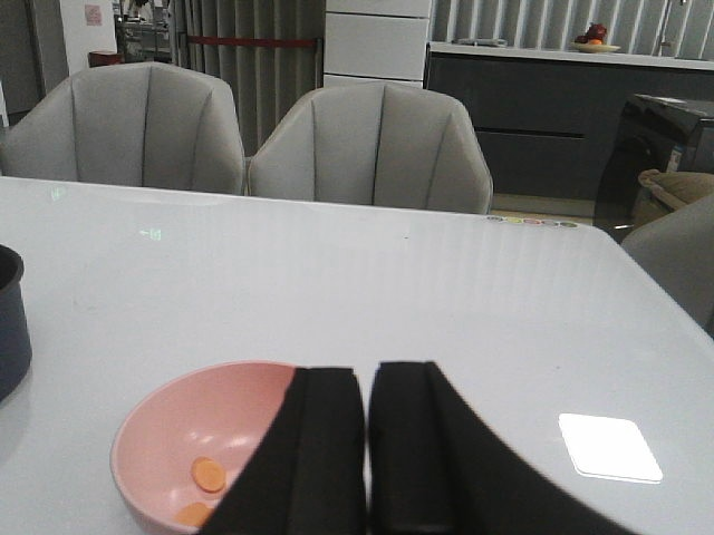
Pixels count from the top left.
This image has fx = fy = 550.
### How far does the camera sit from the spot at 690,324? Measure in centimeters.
around 57.8 cm

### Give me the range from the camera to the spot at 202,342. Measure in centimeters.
around 48.8 cm

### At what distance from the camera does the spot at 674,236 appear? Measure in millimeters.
around 736 mm

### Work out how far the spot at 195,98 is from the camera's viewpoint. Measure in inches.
around 45.1 in

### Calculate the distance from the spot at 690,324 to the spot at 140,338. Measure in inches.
around 21.5 in

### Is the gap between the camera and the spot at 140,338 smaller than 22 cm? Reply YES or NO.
NO

